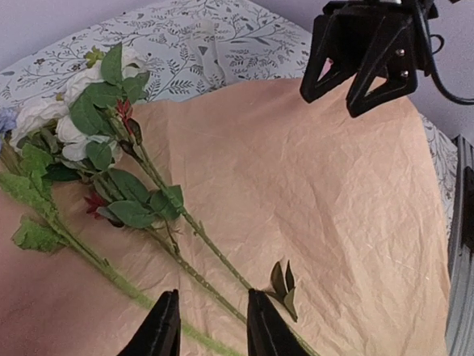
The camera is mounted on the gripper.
If the camera swivels sideways, in which direction, right or left, does the green leaf located at [112, 61] get centred before it is lost?
(a) left (b) right
a
To slide the green leaf located at [112, 61] toward the centre of the photo, which side of it should you push on, right or left?
(a) right (b) left
b
